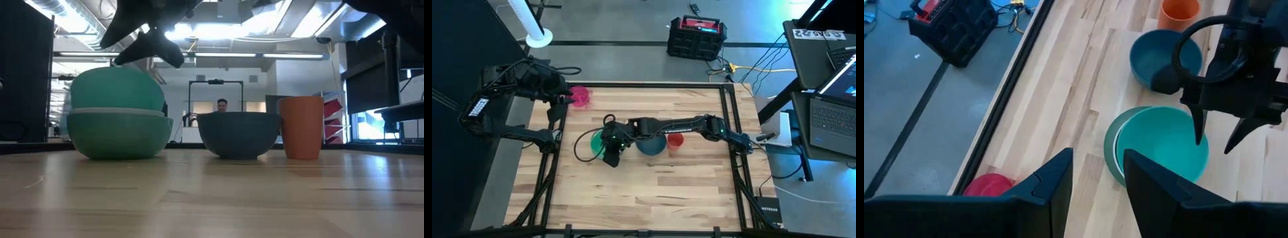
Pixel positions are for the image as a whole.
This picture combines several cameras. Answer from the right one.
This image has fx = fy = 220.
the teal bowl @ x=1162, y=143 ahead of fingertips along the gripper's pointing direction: 289mm
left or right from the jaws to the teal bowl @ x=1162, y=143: right
